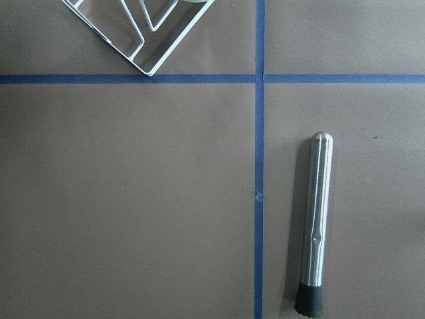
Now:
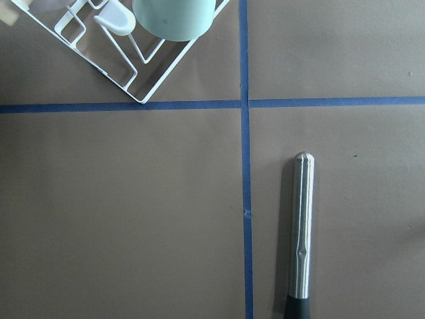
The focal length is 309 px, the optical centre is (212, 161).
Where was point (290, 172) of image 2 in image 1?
[306, 153]
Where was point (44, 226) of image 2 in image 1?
[43, 206]
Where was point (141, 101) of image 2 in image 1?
[148, 73]
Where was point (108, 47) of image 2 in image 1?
[113, 13]
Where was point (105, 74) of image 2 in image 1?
[109, 42]
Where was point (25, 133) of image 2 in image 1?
[22, 106]
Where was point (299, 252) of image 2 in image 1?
[314, 238]
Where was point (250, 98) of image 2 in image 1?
[266, 72]
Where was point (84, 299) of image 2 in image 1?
[85, 283]
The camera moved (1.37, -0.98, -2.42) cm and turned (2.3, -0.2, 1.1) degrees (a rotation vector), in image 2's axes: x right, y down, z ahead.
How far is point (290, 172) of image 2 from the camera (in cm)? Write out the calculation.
In image 1: (306, 153)
Lens distortion: small
Corrected for the turn = (306, 153) rotated by (-2.3, 0.2, -1.1) degrees = (307, 164)
Parallax in x = 307 - 290 = 17 px
Pixels from centre = 307 - 212 = 95 px
Depth = (focal length · move right - pixels from centre · move ahead) / parallax = (309 · 1.37 - 95 · (-2.42)) / 17 = (423.33 - (-229.9)) / 17 = 653.23 / 17 = 38.4 cm
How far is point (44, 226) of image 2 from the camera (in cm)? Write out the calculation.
In image 1: (43, 206)
Lens distortion: small
Corrected for the turn = (43, 206) rotated by (-2.3, 0.2, -1.1) degrees = (44, 222)
Parallax in y = 222 - 226 = -4 px, too small to triangulate
Depth ≈ 37.1 cm
